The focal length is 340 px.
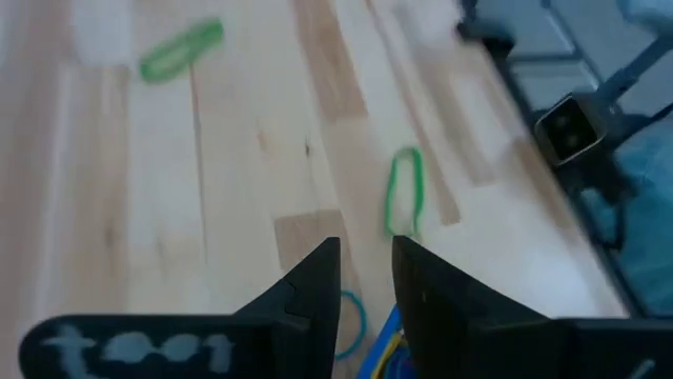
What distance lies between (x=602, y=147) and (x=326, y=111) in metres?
0.21

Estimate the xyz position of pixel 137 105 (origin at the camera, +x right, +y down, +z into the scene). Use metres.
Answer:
(-0.147, -0.064, 0.246)

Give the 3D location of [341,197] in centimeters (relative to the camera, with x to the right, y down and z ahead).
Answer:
(0.2, 0.3, 24.2)

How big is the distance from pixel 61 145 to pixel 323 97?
186mm

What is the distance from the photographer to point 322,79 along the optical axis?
28.8cm

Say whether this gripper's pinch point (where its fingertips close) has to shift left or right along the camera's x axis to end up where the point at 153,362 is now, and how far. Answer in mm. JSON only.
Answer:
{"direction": "left", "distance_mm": 30}

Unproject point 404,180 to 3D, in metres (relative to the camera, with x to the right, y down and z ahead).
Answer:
(0.049, -0.010, 0.257)

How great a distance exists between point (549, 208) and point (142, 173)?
302 millimetres

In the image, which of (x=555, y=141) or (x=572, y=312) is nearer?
(x=572, y=312)

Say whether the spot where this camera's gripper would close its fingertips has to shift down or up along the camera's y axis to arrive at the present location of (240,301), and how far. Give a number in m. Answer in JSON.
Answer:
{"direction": "down", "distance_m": 0.045}

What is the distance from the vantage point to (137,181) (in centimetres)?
22.2

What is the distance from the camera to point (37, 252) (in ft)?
0.64

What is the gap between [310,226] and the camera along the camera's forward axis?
22.9 centimetres

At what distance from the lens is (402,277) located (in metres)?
0.09

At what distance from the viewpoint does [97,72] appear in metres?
0.25

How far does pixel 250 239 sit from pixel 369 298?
0.276ft

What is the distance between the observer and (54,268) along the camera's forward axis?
7.53 inches

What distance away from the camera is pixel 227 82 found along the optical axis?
0.27 metres

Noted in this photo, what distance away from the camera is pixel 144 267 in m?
0.20

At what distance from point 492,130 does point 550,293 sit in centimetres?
13.9

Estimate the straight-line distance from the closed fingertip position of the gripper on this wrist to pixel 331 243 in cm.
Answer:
1.7

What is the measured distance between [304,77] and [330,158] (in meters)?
0.08

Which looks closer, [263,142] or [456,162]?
[263,142]

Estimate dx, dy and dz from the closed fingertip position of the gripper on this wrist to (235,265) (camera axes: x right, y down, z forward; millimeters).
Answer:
(-74, 26, 99)

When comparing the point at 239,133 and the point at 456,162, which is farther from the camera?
the point at 456,162
